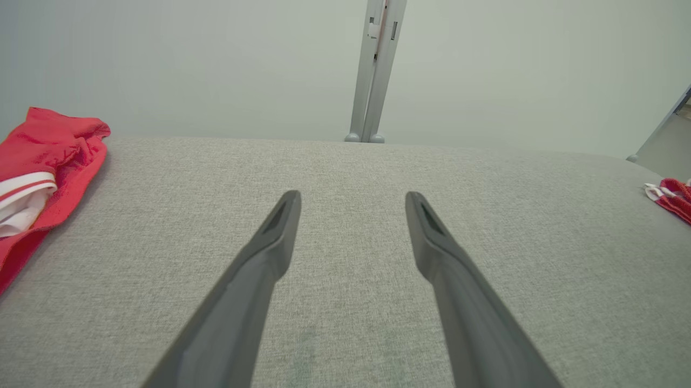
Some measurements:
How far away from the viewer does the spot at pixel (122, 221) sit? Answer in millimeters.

Roughly 205 millimeters.

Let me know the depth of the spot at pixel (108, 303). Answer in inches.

Roughly 6.1 inches.

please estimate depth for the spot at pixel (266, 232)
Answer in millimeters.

Roughly 85 millimeters.

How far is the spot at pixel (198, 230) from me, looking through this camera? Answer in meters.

Roughly 0.206 meters.

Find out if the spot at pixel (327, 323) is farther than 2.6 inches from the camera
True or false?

True.

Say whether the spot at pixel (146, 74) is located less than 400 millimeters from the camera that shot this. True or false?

False.

